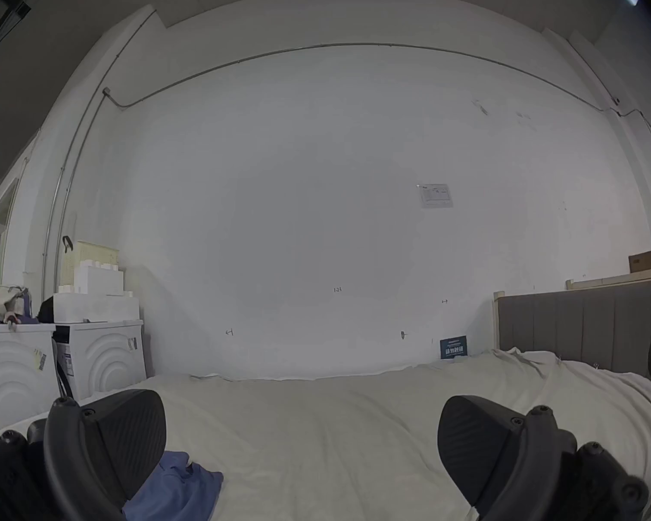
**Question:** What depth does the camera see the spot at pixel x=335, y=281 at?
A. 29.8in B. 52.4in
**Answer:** B

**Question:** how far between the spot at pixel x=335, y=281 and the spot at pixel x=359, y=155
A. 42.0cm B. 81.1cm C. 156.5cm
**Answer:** B

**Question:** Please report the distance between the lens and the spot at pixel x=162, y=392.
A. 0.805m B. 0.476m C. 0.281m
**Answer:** A

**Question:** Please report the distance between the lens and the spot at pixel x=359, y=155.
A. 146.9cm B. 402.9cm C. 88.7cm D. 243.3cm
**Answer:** A

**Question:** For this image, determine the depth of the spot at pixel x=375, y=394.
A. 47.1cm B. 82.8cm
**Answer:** B

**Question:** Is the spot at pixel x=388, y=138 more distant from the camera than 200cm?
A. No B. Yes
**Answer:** A

